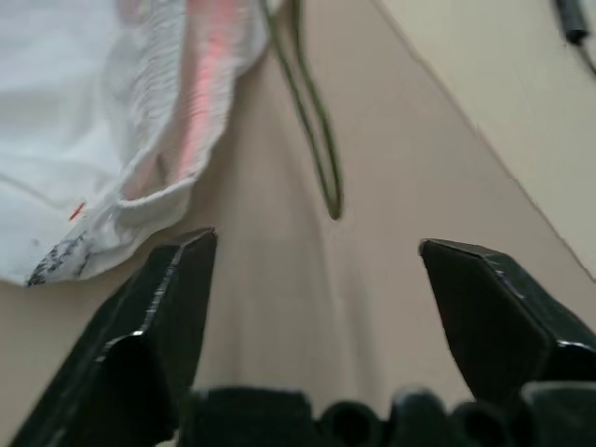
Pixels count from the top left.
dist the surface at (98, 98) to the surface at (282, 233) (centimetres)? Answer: 13.2 cm
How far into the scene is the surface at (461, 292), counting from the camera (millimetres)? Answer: 81 mm
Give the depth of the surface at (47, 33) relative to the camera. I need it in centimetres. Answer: 22.2 cm
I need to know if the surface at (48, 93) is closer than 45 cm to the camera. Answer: yes
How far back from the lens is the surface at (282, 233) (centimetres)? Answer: 21.5 cm
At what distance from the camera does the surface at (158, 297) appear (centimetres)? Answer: 6.2 cm
